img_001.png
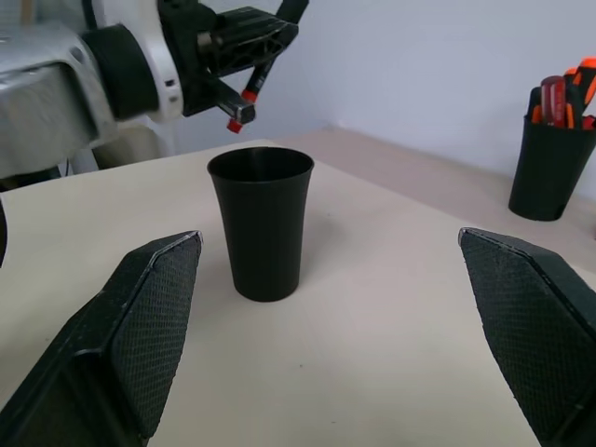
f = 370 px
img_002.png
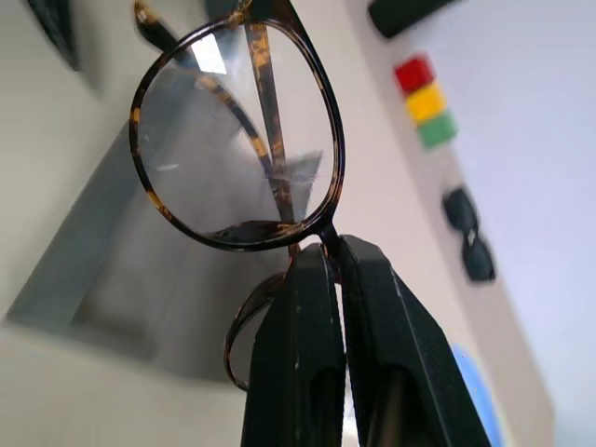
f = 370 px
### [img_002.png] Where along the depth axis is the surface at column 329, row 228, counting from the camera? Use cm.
10.5

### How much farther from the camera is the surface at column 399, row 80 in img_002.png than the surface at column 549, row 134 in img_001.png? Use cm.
13.0

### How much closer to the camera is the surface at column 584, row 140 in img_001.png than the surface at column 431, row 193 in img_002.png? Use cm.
12.0

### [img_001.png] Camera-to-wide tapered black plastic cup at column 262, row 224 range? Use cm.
26.9

